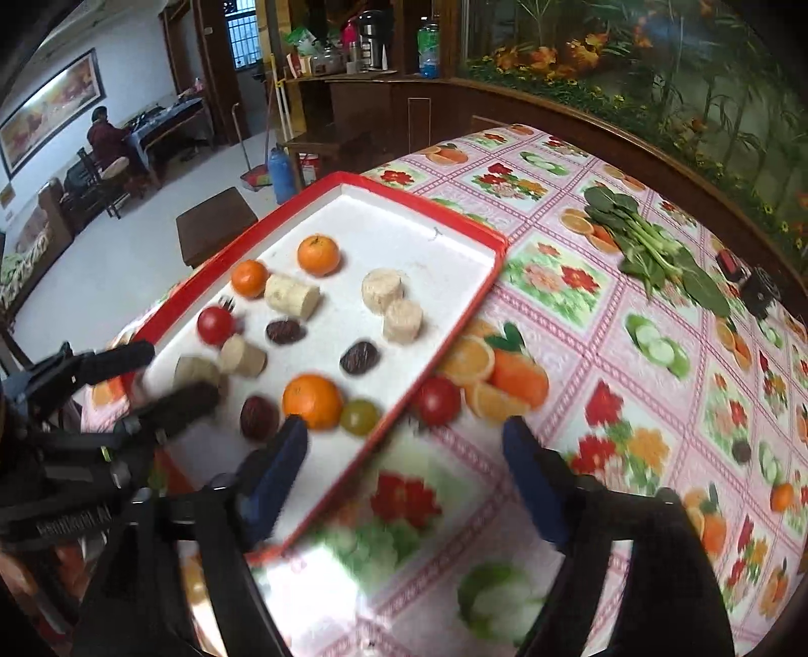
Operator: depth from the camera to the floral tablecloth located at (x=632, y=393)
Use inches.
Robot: 7.5 in
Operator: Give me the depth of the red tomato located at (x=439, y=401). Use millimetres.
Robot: 173 mm
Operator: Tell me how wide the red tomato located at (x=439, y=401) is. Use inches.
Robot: 1.1 in
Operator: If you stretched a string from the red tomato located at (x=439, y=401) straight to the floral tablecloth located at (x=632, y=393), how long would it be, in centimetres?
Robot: 16.1 cm
